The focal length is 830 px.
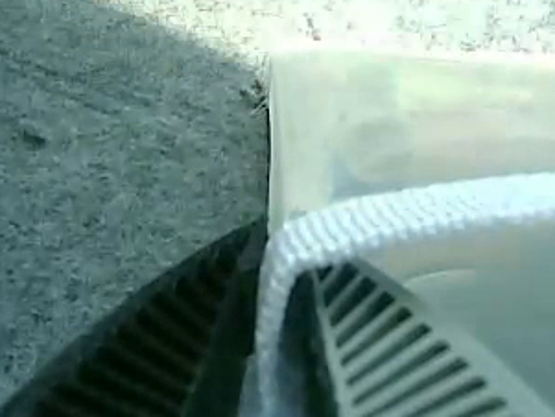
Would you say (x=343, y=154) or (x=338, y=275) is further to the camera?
(x=343, y=154)

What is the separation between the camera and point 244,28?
1.027 feet

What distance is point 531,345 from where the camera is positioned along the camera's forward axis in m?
0.274

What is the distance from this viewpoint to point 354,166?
285 millimetres

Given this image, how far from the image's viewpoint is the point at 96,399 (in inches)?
3.81

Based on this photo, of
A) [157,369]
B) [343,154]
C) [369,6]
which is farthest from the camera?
[369,6]

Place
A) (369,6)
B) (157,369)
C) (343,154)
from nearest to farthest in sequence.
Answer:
(157,369), (343,154), (369,6)

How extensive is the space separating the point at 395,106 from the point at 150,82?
0.092m

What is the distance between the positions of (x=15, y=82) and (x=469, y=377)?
252 mm

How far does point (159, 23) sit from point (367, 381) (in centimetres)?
23.6

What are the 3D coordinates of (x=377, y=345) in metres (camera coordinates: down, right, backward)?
(0.017, 0.013, -0.107)

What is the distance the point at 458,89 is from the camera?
304 millimetres

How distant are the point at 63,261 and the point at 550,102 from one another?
0.604 feet

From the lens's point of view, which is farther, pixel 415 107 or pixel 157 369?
pixel 415 107

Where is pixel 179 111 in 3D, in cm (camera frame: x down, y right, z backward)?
(-3.6, -3.6, -31.0)

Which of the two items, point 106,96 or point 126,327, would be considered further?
point 106,96

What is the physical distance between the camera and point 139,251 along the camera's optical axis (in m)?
0.299

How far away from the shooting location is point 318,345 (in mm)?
111

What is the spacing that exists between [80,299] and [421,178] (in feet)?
0.411

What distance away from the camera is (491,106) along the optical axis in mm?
301

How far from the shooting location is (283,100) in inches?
11.91

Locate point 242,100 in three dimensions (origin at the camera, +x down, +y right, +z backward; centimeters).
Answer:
(-4.0, -1.3, -31.0)

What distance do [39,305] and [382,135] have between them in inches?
5.23
